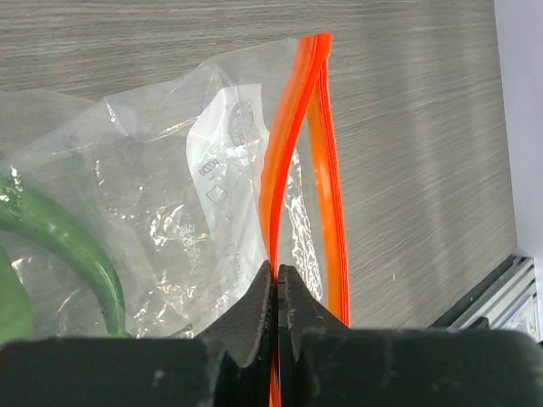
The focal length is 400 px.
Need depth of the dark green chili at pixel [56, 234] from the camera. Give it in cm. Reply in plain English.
I'd say 23.7 cm.
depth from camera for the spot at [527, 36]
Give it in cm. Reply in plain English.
Somewhere near 62.8 cm.
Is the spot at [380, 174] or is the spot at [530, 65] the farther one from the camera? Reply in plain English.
The spot at [530, 65] sits farther back.
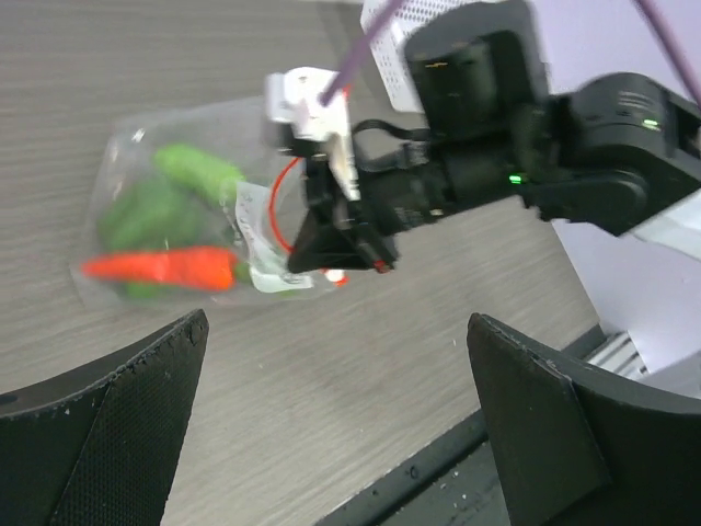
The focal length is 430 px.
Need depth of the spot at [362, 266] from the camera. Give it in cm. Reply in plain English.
I'd say 35.0 cm.
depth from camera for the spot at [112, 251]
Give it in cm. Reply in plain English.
Somewhere near 44.5 cm.
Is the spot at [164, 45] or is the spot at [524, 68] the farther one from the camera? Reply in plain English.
The spot at [164, 45] sits farther back.
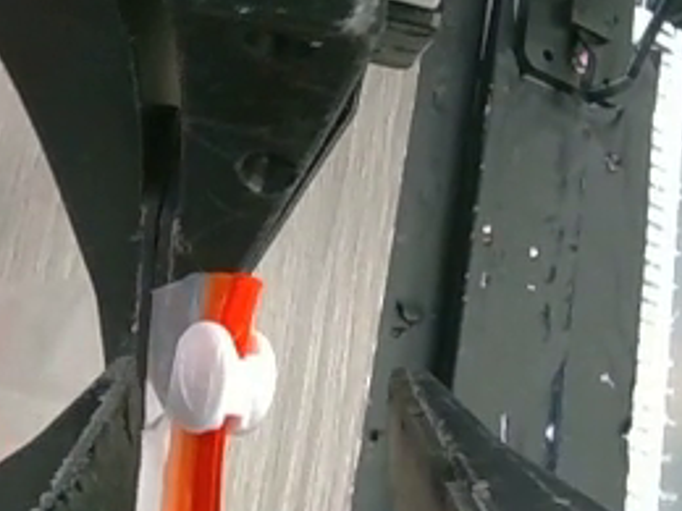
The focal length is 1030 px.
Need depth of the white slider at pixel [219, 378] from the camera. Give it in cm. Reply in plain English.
I'd say 14.1 cm.
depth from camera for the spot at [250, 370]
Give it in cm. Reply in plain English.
Somewhere near 14.6 cm.
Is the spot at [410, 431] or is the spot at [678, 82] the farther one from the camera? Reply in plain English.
The spot at [678, 82] sits farther back.
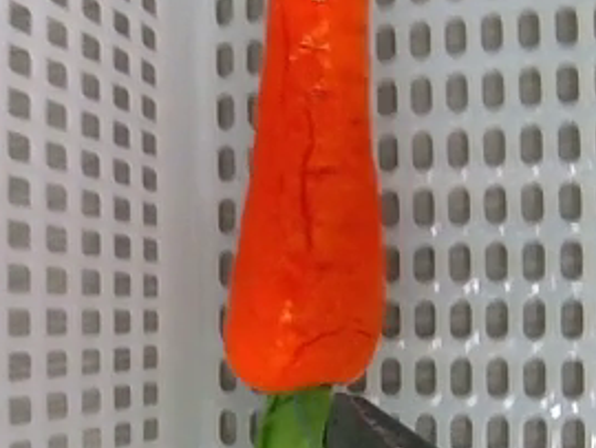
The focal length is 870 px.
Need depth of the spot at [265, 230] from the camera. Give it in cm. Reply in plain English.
I'd say 21.5 cm.
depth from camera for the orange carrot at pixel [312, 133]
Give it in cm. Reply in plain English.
Somewhere near 21.5 cm.
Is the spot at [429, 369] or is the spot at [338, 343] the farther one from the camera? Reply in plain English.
The spot at [429, 369] sits farther back.
